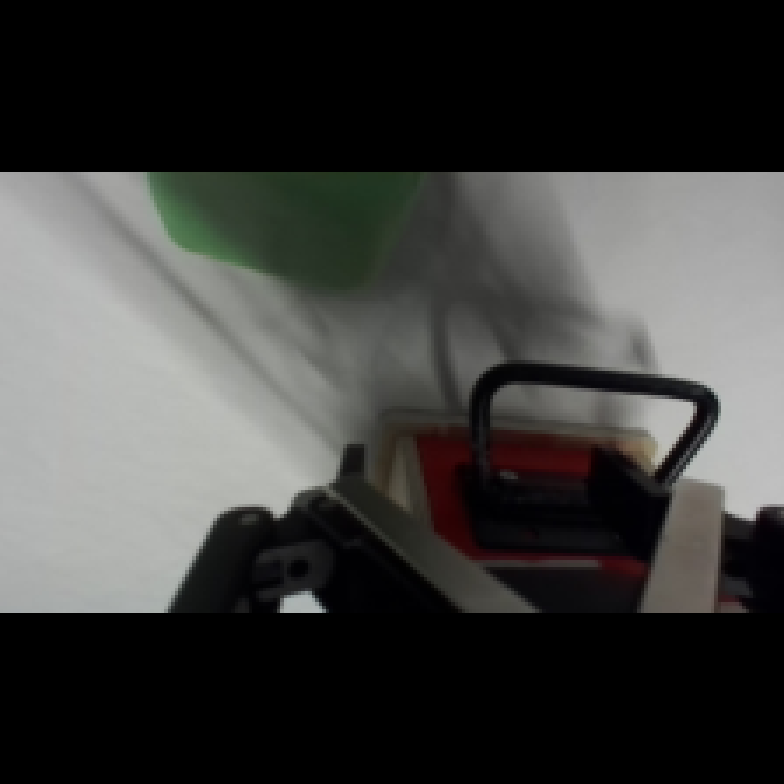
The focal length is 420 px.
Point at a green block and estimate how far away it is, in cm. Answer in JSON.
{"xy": [323, 229], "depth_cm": 13.3}
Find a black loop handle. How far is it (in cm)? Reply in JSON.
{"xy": [705, 404], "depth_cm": 16.9}
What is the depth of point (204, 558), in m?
0.087
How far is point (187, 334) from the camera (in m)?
0.186
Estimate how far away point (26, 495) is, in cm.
22.7
